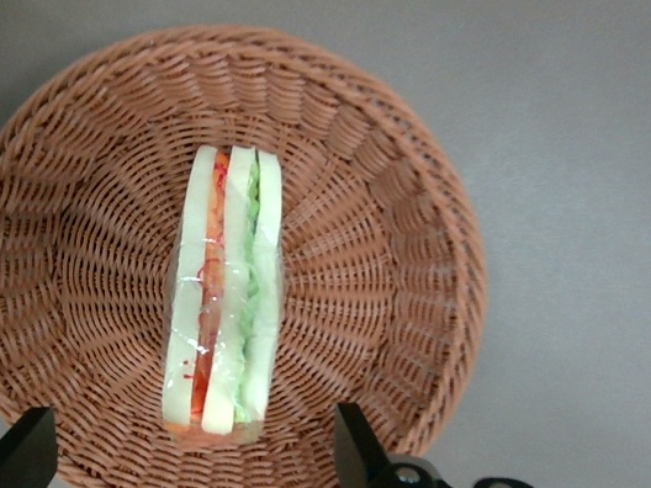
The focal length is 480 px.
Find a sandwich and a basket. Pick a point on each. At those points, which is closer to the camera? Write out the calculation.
Sandwich: pixel (223, 292), depth ≈ 21.9 cm
Basket: pixel (47, 212), depth ≈ 29.3 cm
Compare the depths: 21.9 < 29.3
Closer to the camera: sandwich
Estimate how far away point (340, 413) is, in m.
0.140
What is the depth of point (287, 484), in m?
0.301
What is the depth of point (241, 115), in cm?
28.4
